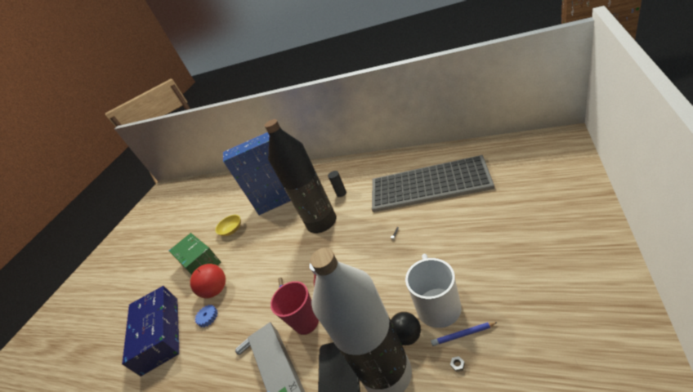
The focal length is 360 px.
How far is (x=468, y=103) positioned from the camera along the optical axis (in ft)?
3.19

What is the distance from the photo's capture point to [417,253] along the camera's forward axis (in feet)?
2.59

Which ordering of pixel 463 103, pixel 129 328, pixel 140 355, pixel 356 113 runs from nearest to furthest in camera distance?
pixel 140 355 < pixel 129 328 < pixel 463 103 < pixel 356 113

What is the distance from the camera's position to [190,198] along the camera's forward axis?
1316 millimetres

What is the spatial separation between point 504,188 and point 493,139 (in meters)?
0.21

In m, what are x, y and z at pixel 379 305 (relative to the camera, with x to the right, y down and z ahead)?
(0.044, 0.146, 0.480)

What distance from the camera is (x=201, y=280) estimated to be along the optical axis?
84.6cm

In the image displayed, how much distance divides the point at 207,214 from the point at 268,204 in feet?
0.84

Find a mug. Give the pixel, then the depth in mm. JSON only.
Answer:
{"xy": [433, 284], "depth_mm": 696}

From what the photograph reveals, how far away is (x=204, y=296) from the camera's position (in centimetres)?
85.8

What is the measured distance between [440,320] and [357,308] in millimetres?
252

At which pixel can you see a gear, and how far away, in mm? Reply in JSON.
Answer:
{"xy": [206, 316], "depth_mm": 832}

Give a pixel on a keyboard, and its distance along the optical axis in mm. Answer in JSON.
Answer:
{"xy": [431, 184], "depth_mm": 921}

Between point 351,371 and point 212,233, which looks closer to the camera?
point 351,371

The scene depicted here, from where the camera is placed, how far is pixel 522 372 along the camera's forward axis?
553 mm

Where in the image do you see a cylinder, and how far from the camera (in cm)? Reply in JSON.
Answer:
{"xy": [337, 184], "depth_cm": 100.0}

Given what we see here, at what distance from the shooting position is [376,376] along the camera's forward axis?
1.754ft

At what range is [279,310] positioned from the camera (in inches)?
28.02

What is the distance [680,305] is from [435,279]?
0.35 meters

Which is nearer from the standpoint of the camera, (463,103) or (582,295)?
(582,295)

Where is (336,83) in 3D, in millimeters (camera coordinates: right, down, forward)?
(-29, -319, 1024)
